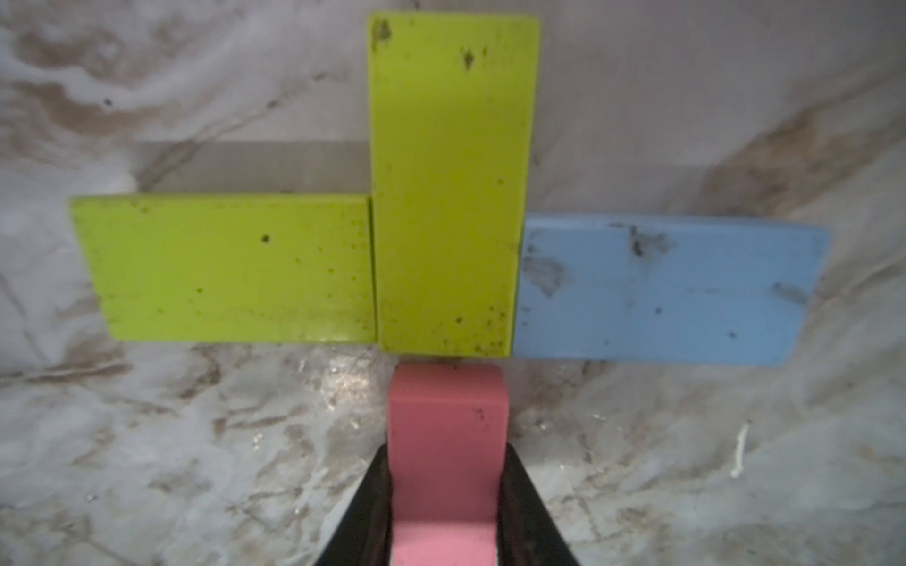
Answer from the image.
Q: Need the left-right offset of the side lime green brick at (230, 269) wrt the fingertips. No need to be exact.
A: 5 centimetres to the left
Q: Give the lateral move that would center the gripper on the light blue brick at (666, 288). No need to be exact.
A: 4 centimetres to the right
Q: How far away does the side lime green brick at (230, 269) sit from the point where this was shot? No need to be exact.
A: Approximately 7 centimetres
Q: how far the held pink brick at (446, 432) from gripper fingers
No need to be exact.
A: Approximately 3 centimetres
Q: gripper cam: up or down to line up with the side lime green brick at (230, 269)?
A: Up
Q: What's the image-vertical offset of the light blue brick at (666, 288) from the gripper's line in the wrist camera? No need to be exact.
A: 6 centimetres up
